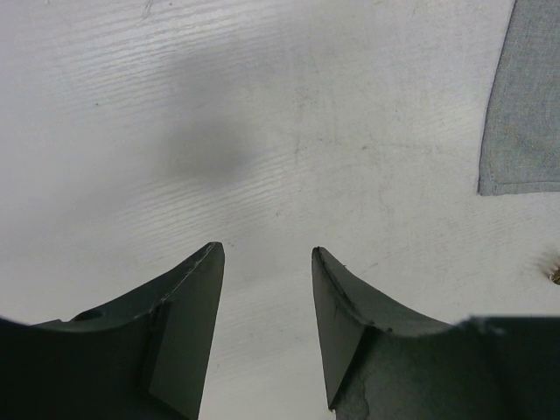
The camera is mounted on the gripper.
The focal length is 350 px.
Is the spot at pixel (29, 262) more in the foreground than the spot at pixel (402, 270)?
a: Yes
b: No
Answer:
a
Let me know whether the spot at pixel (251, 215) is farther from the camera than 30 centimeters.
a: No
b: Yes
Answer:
a
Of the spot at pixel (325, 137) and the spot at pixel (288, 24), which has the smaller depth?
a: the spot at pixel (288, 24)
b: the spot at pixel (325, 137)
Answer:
a
